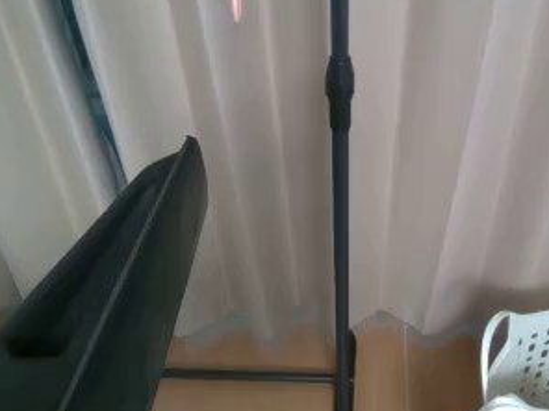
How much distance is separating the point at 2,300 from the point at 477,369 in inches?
42.13

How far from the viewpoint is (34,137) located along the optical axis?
1.122 metres

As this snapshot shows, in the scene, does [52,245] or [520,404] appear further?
[52,245]

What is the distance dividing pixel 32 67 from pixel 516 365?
0.940 m

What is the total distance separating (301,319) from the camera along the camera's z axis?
4.658ft

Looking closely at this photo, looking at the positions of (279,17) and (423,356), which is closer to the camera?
(279,17)

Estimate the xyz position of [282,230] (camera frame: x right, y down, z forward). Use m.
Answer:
(0.023, 0.050, 1.211)

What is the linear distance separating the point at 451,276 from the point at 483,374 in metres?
0.369

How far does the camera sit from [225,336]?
4.662 feet

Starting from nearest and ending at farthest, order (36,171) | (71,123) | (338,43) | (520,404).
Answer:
(338,43), (520,404), (71,123), (36,171)

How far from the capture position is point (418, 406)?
1.248 metres

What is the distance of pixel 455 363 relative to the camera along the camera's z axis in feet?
4.313

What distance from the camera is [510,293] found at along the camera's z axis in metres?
1.231

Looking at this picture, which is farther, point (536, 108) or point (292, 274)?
point (292, 274)

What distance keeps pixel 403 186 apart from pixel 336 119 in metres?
0.450

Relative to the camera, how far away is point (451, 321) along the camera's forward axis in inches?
53.07

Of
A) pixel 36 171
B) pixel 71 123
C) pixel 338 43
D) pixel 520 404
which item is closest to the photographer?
pixel 338 43

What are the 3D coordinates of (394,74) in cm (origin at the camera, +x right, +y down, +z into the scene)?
(19.7, -21.3, 96.4)

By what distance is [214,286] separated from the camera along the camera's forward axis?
1.335 m

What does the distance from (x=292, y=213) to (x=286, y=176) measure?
9.5cm

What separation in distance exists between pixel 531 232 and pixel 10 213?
0.969m

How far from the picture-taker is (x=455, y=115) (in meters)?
0.939

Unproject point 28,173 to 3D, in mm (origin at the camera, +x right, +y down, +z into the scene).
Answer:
(-428, -58, 1161)
